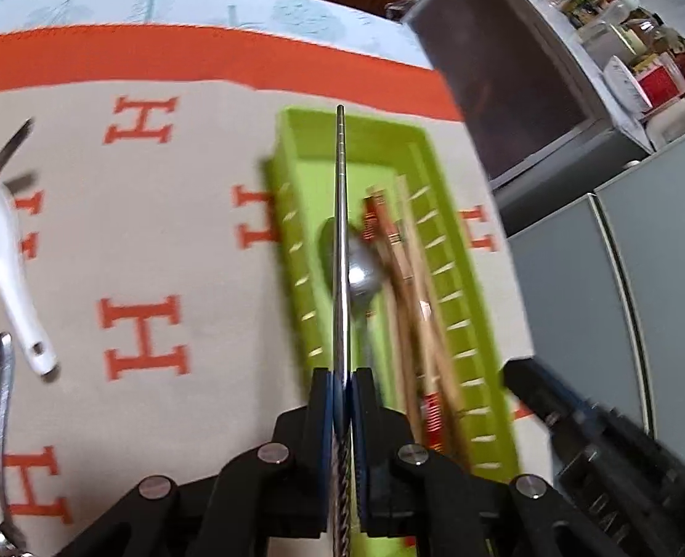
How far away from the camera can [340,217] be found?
149mm

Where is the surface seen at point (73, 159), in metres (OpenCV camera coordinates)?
(-0.172, -0.077, 0.190)

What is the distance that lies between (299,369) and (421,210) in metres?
0.147

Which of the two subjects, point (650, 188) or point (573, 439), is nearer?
point (573, 439)

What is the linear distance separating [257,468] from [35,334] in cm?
15.6

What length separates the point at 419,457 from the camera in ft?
0.246

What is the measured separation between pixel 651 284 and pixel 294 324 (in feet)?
1.781

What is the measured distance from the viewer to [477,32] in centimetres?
65.4

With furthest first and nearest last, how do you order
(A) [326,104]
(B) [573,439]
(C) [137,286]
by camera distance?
(A) [326,104] > (C) [137,286] > (B) [573,439]

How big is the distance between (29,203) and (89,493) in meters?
0.172

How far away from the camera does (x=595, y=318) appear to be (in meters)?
0.521

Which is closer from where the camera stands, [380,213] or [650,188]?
[380,213]

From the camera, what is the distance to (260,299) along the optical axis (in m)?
0.218

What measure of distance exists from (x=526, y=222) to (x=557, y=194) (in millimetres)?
91

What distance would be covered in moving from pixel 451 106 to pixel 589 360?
469 mm

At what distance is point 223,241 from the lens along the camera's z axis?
0.219m

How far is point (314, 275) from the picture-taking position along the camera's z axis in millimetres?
192

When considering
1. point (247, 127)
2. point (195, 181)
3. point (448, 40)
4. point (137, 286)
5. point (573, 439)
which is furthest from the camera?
point (448, 40)

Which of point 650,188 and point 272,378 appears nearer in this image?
point 272,378

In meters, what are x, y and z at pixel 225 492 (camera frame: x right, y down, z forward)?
(-0.022, 0.041, 0.061)

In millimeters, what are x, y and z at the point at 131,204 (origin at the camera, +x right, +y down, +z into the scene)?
(-127, -45, 200)

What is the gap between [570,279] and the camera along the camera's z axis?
564mm

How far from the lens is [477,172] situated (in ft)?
1.113
